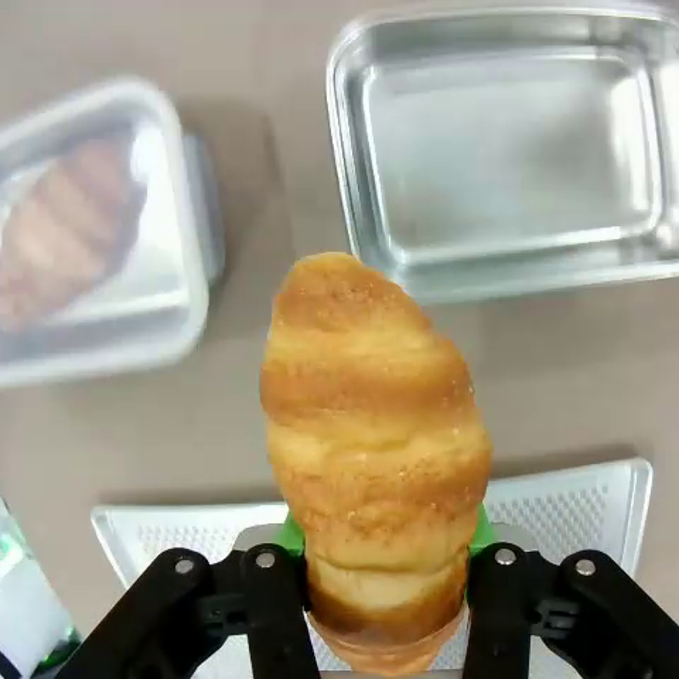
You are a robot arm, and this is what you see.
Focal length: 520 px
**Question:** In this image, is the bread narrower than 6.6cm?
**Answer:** yes

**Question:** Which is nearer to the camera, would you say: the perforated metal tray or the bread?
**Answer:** Going with the bread.

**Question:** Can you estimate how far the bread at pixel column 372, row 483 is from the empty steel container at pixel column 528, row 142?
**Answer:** Looks like 22.4cm.

